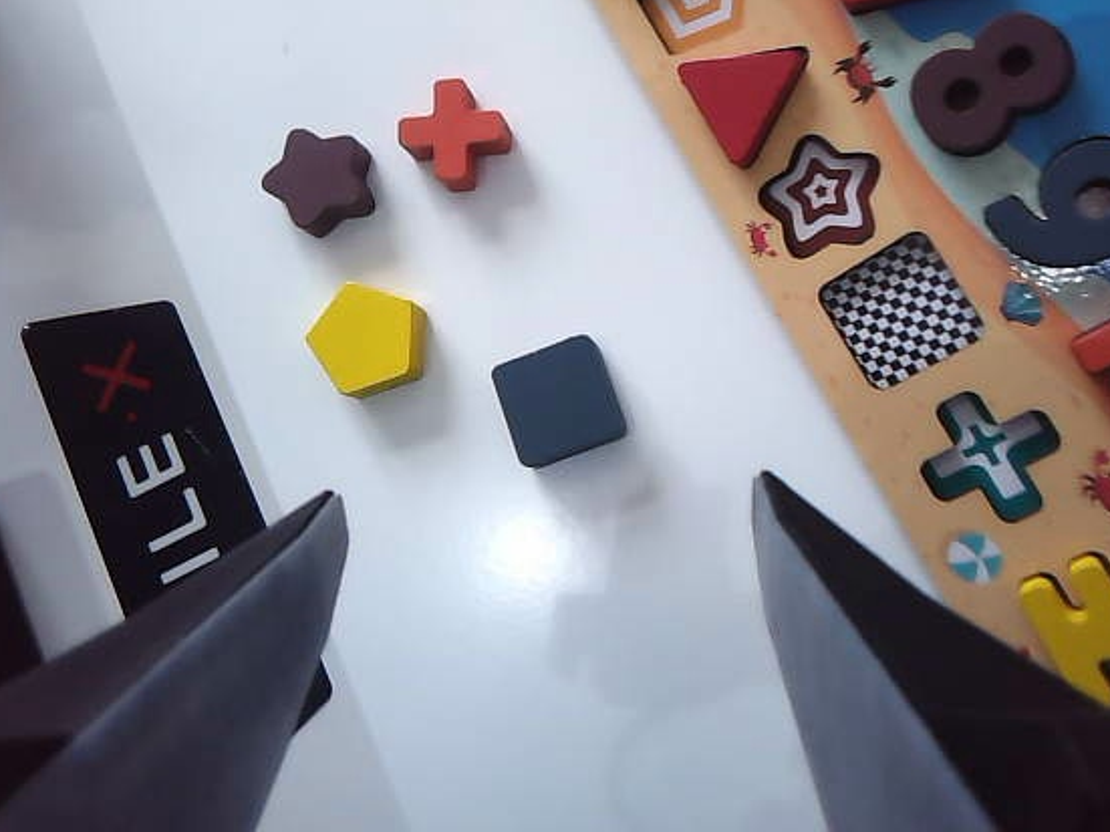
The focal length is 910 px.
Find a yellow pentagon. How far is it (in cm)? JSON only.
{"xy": [367, 339], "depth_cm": 27.7}
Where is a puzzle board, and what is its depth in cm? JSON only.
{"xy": [1020, 458], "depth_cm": 24.2}
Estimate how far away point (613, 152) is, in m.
0.286
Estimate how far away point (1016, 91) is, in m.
0.232
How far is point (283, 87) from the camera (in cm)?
30.7
